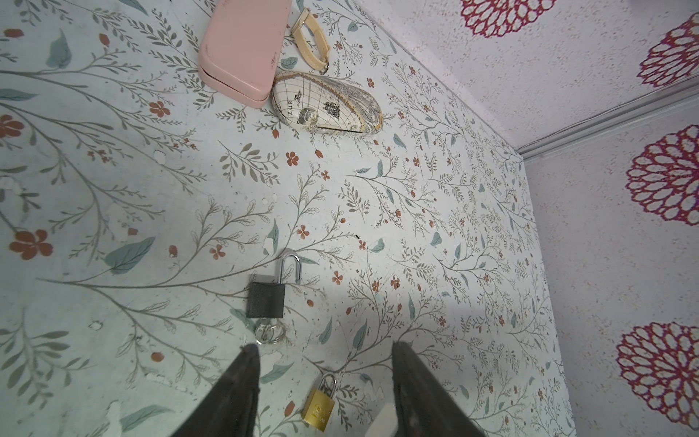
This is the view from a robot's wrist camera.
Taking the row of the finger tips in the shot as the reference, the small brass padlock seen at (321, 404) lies below it.
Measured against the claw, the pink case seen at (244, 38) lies left.
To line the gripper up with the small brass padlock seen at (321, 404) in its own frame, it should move 0.5 centimeters left and 15.4 centimeters down.
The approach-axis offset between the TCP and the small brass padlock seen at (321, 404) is 6.5 centimeters.
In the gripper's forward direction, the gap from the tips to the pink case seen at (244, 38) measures 23.0 centimeters.
